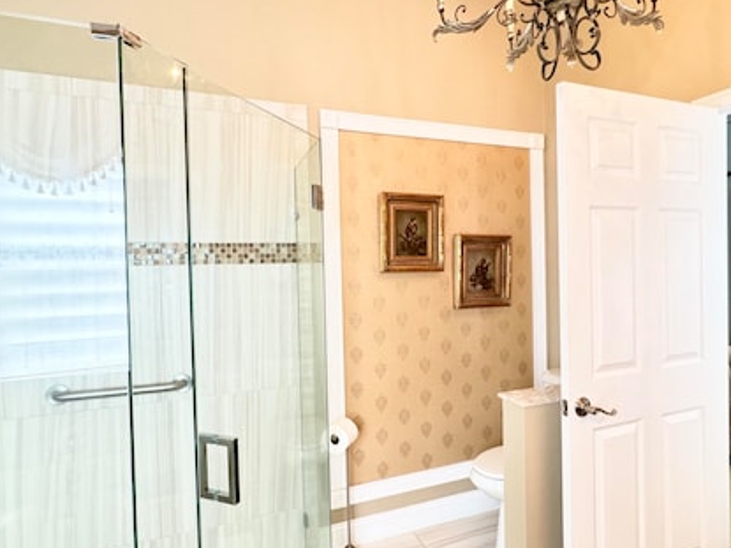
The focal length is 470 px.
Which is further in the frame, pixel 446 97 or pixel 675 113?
pixel 446 97

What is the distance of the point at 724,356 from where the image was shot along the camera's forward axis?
6.22 feet

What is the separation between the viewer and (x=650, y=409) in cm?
173

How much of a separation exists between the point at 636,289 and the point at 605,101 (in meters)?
0.71

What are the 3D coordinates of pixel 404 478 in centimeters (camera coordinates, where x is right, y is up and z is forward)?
(22, -111, 249)

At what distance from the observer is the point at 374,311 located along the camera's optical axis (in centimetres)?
245

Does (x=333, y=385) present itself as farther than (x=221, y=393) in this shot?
Yes

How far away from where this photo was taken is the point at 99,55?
6.14 feet

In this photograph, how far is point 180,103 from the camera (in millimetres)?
1819

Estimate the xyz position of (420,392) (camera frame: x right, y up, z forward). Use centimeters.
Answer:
(31, -65, 253)

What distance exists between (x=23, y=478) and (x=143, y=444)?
0.42 metres

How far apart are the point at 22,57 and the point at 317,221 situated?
4.08 feet

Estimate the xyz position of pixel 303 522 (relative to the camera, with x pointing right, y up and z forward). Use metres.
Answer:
(-0.26, -1.08, 2.03)

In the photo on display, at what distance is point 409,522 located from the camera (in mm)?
2485

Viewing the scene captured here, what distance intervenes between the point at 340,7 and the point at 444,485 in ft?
8.54

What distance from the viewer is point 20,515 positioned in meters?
1.75

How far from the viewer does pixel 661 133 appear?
1795mm

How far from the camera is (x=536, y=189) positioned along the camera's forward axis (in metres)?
2.78

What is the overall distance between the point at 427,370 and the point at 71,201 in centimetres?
181

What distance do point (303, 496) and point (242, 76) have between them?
1.93 meters
